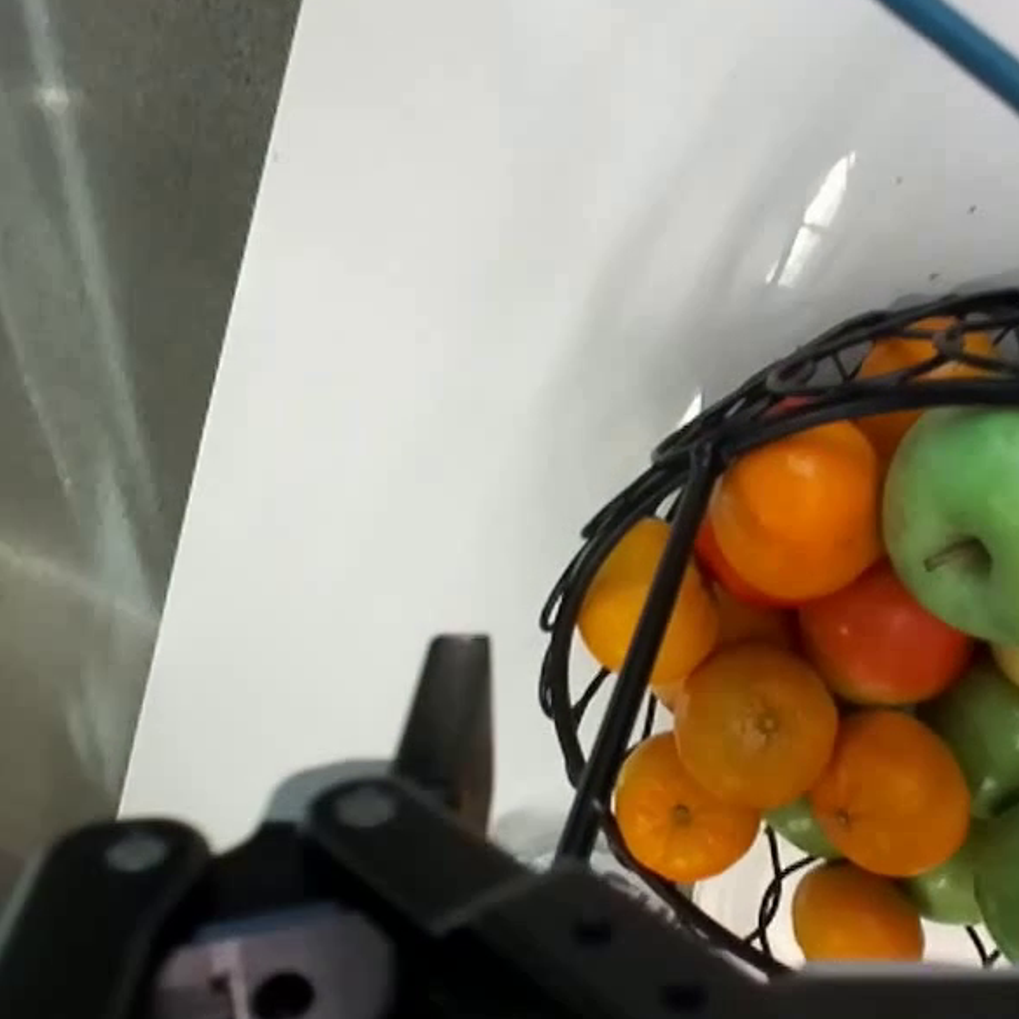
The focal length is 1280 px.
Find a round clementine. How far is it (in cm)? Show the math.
Location: (758, 716)
Edge pixels: (680, 700), (831, 750)
Apparent size = sqrt((831 - 680)^2 + (750 - 700)^2) = 159 px
True size: about 5.2 cm
Depth = focal length * true size / apparent size = 1280 * 5.2 / 159 = 41.9 cm
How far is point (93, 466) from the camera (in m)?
2.12
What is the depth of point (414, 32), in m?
0.42
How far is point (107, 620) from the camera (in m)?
2.42
